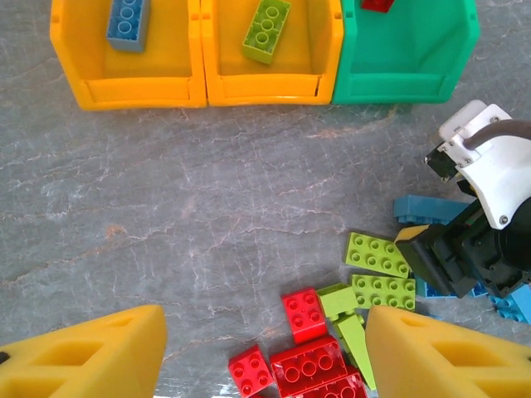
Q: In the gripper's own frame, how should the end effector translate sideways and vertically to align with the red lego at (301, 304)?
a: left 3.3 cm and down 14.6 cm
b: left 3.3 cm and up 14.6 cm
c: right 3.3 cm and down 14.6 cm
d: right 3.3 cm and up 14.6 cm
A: c
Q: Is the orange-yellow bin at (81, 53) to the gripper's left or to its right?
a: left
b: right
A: a
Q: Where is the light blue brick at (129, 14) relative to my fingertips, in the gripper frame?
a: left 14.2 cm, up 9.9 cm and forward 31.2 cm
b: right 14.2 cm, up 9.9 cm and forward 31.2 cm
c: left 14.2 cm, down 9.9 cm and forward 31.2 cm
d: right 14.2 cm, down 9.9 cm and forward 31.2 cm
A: a
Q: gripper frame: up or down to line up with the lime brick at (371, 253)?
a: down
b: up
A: a
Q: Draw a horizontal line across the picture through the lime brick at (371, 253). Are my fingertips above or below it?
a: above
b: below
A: b
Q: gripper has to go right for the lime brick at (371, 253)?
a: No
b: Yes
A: b
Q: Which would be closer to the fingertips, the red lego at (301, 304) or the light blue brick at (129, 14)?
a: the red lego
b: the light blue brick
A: a
